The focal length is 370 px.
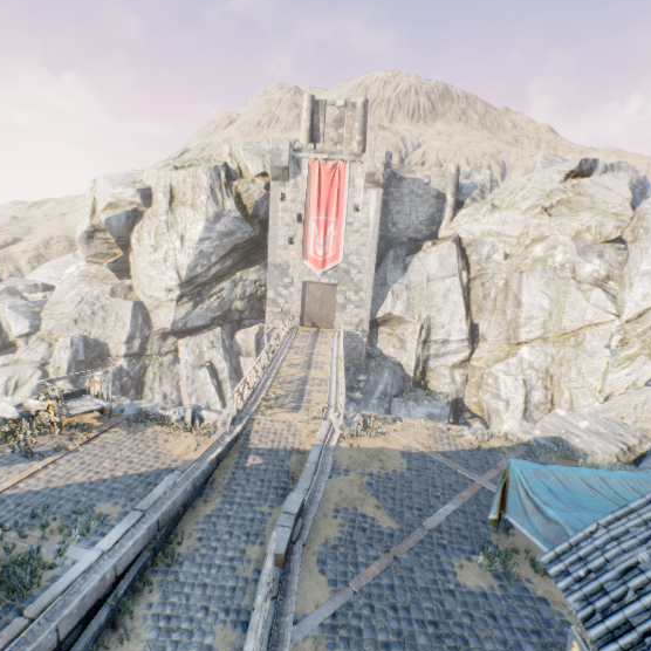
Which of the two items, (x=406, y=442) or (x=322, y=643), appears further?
(x=406, y=442)

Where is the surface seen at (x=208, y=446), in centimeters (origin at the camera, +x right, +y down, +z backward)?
(-395, 412, -1261)

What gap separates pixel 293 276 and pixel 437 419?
1629 centimetres

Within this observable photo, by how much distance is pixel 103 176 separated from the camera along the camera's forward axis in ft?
123

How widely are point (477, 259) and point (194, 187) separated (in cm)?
2453

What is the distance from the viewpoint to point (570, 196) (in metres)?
29.2

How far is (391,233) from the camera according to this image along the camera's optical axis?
33989mm

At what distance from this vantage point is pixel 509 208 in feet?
97.6

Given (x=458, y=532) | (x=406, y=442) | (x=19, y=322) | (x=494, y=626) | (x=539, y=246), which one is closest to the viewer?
(x=494, y=626)

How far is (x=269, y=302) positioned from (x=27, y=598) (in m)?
26.5

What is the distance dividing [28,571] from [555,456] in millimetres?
16062

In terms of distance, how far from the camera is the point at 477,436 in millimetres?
14636

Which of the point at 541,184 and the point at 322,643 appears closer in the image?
the point at 322,643

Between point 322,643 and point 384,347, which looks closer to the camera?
point 322,643

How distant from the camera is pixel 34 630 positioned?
6.50 metres

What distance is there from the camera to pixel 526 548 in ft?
29.8

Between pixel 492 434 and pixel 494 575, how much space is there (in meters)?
7.42

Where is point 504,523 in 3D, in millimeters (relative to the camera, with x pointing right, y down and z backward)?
(4800, 5333, -9850)

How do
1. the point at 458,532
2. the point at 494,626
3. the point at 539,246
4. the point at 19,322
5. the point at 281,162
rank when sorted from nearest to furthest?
the point at 494,626 → the point at 458,532 → the point at 539,246 → the point at 281,162 → the point at 19,322

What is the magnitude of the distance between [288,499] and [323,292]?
78.6ft

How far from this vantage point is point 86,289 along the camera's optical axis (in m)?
34.7

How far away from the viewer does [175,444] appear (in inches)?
508

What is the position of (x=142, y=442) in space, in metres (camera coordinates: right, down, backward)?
(-6.35, 4.05, -12.90)
